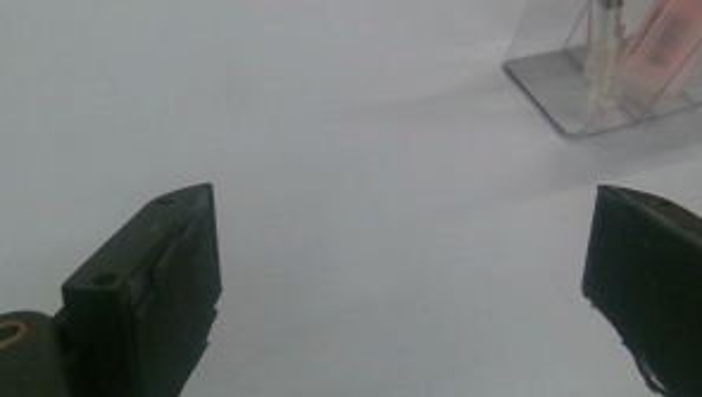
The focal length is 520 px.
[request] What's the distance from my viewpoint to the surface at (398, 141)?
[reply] 22.2 centimetres or so.
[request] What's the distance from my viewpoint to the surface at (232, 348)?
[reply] 15.9 centimetres or so.
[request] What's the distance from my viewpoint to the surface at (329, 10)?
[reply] 27.6 centimetres or so.
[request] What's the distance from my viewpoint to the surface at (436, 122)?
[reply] 23.2 centimetres or so.
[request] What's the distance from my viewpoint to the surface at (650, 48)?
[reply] 20.3 centimetres or so.
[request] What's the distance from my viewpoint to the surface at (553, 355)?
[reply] 17.0 centimetres or so.
